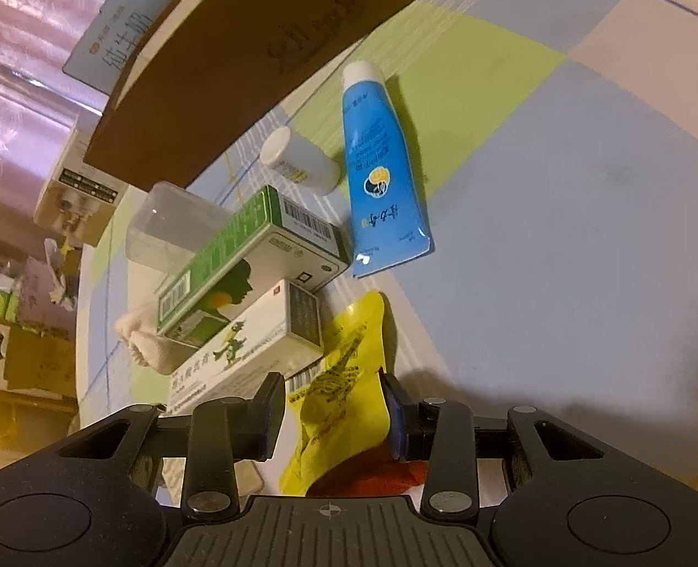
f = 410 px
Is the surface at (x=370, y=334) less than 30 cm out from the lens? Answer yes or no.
Yes
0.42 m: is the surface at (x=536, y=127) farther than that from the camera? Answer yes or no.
No
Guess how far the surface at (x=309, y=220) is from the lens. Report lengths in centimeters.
21.4 cm
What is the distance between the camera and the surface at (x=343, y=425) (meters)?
0.180 m
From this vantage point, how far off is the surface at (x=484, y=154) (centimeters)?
19.5 cm
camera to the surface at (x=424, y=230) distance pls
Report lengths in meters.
0.201 m
